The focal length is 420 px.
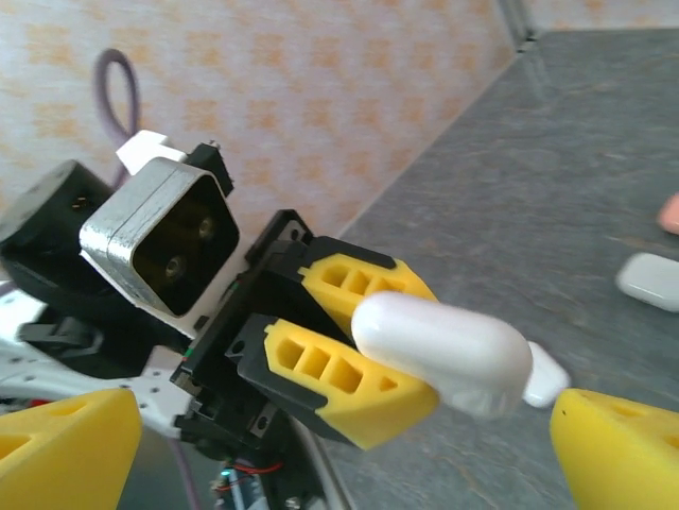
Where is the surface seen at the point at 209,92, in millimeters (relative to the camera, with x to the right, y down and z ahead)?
(-202, -239, 622)

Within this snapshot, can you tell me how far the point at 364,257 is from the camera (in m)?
0.17

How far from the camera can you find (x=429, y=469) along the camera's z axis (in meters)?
0.40

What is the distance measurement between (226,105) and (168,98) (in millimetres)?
84

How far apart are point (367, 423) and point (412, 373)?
26mm

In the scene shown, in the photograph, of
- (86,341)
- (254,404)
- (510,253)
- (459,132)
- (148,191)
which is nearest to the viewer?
(148,191)

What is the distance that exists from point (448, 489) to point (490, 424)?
0.07 m

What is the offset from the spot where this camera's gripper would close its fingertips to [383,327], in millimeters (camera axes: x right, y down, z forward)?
(13, -10, 42)

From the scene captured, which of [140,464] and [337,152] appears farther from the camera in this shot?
[337,152]

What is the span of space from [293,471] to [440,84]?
2.254ft

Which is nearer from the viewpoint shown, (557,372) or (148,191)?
(148,191)

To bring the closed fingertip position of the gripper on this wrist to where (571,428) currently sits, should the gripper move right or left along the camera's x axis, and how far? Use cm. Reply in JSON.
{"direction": "right", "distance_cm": 4.7}

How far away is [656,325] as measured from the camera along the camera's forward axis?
0.36 meters

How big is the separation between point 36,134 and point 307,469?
0.56 meters

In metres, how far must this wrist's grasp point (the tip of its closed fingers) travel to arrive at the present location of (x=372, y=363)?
0.05

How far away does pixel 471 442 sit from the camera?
39.3 centimetres

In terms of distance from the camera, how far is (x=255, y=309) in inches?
7.14

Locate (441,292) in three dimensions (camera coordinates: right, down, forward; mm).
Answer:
(123, 52, 520)

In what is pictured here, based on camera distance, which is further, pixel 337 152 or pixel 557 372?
pixel 337 152

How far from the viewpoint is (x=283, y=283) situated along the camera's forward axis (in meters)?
0.18

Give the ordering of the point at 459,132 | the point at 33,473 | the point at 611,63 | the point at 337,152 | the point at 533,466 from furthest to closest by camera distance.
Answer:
1. the point at 337,152
2. the point at 459,132
3. the point at 611,63
4. the point at 533,466
5. the point at 33,473

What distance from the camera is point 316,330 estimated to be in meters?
0.20

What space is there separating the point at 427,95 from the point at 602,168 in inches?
14.94

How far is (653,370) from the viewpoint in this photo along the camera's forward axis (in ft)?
1.12

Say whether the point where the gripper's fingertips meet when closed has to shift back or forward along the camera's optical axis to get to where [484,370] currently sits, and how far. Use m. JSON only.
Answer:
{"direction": "forward", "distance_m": 0.029}

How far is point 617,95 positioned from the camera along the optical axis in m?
0.54

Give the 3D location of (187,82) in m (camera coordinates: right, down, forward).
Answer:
(-0.229, -0.247, 0.603)
